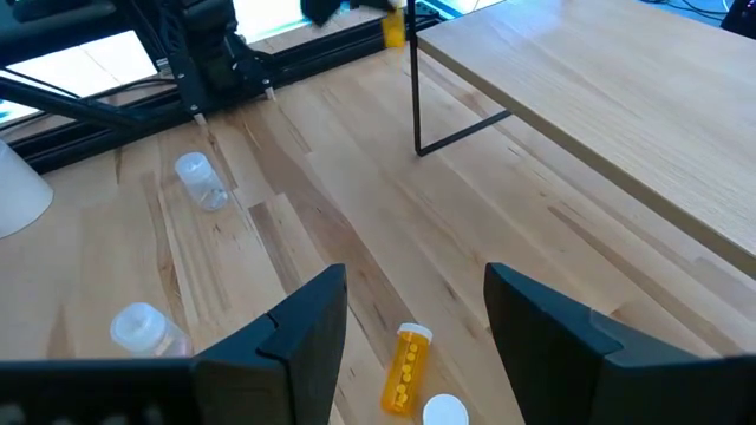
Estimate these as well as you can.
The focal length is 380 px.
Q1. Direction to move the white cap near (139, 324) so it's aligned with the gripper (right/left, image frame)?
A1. right

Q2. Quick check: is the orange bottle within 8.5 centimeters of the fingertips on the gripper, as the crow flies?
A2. no

